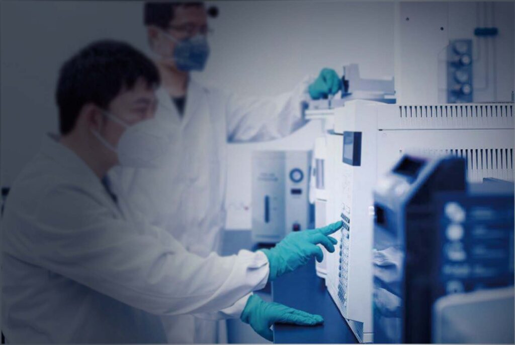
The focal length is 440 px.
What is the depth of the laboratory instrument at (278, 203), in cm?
172.9
